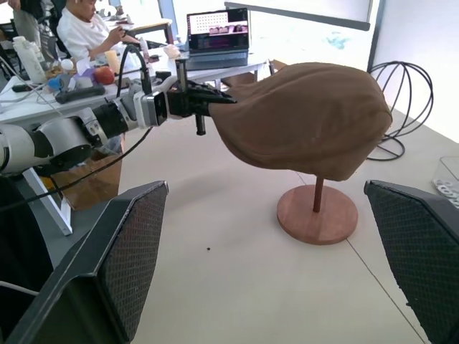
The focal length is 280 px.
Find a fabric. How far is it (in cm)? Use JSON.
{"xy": [314, 118], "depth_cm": 35.9}
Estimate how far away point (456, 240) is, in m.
0.063
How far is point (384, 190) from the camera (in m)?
0.093
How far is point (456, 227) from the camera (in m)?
0.065
